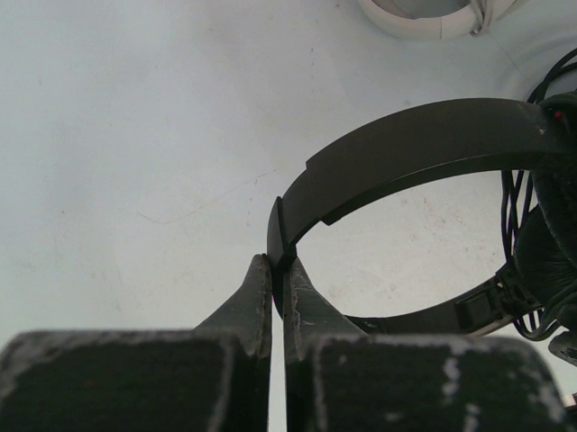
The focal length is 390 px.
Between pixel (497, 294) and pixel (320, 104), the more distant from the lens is pixel (320, 104).
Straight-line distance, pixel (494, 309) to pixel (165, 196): 34 centimetres.
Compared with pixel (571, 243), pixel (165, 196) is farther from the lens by 31 centimetres.
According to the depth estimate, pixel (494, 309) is 20 centimetres from the camera.
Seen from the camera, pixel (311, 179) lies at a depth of 12 centimetres.
